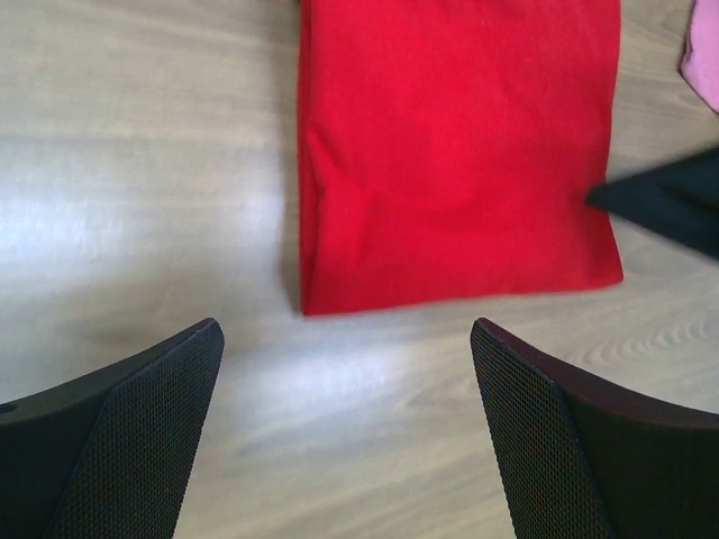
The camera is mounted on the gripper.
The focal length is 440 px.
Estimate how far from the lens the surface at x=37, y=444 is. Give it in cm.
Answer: 6.7 centimeters
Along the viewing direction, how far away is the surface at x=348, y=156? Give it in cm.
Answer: 20.8 centimeters
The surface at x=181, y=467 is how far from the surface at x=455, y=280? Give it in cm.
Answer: 16.1 centimeters
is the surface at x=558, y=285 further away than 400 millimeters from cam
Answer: no
